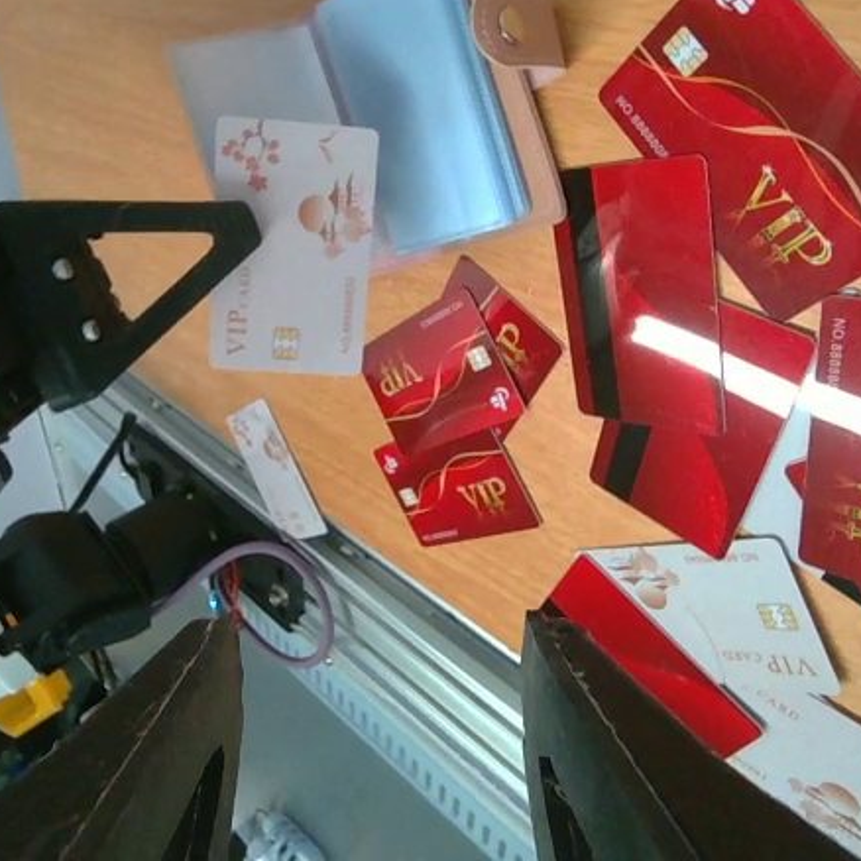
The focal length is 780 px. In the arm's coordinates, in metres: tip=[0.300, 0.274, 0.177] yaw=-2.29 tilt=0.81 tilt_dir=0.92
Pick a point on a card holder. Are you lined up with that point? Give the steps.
Card holder: pixel (388, 56)
Going straight down, the gripper lands at: (859, 297)
Error right in the image ≈ -0.157 m
Error up in the image ≈ 0.047 m
Image right, in the arm's axes = (cos(yaw), sin(yaw)) = (cos(-2.29), sin(-2.29)) = (-0.659, -0.752)
Image up, in the arm's axes = (-sin(yaw), cos(yaw)) = (0.752, -0.659)
Move = error right · image right + error up · image up = -0.157 · (-0.659, -0.752) + 0.047 · (0.752, -0.659) = (0.139, 0.087) m
New position = tip + move = (0.300, 0.274) + (0.139, 0.087) = (0.439, 0.361) m
Distance to move = √(0.139² + 0.087²) = 0.164 m
Lined up (within 0.02 m)? 0.164 ≥ 0.02, so no
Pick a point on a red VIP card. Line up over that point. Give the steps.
Red VIP card: pixel (824, 187)
Going straight down, the gripper lands at: (859, 297)
Error right in the image ≈ -0.015 m
Error up in the image ≈ 0.025 m
Image right, in the arm's axes = (cos(yaw), sin(yaw)) = (cos(-2.29), sin(-2.29)) = (-0.659, -0.752)
Image up, in the arm's axes = (-sin(yaw), cos(yaw)) = (0.752, -0.659)
Move = error right · image right + error up · image up = -0.015 · (-0.659, -0.752) + 0.025 · (0.752, -0.659) = (0.029, -0.005) m
New position = tip + move = (0.300, 0.274) + (0.029, -0.005) = (0.329, 0.269) m
Distance to move = √(0.029² + (-0.005)²) = 0.029 m
Already lined up (within 0.02 m)? 0.029 ≥ 0.02, so no
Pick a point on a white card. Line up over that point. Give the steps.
White card: pixel (287, 311)
Going straight down, the gripper lands at: (859, 297)
Error right in the image ≈ -0.155 m
Error up in the image ≈ -0.032 m
Image right, in the arm's axes = (cos(yaw), sin(yaw)) = (cos(-2.29), sin(-2.29)) = (-0.659, -0.752)
Image up, in the arm's axes = (-sin(yaw), cos(yaw)) = (0.752, -0.659)
Move = error right · image right + error up · image up = -0.155 · (-0.659, -0.752) + (-0.032) · (0.752, -0.659) = (0.078, 0.138) m
New position = tip + move = (0.300, 0.274) + (0.078, 0.138) = (0.378, 0.412) m
Distance to move = √(0.078² + 0.138²) = 0.159 m
Already lined up (within 0.02 m)? 0.159 ≥ 0.02, so no
